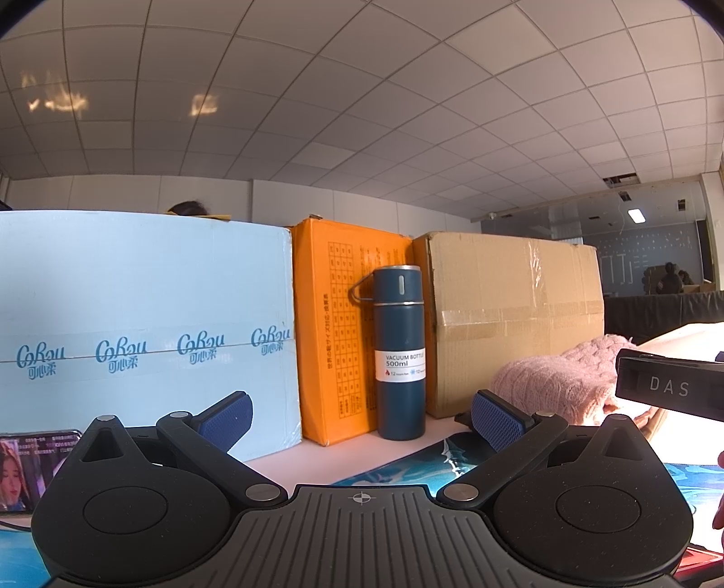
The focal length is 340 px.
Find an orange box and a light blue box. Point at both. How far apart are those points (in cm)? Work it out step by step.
Orange box: at (333, 253), depth ≈ 43.3 cm
Light blue box: at (134, 317), depth ≈ 27.3 cm
Difference across the image ≈ 19.9 cm
Depth difference = 43.3 - 27.3 = 16.0 cm
Total distance = √(difference across the image² + depth difference²) = √(19.9² + 16.0²) = 25.5 cm
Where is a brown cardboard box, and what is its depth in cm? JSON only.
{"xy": [501, 299], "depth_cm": 51.3}
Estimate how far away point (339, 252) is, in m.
0.440
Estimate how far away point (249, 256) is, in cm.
37.4
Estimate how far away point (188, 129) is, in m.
2.554
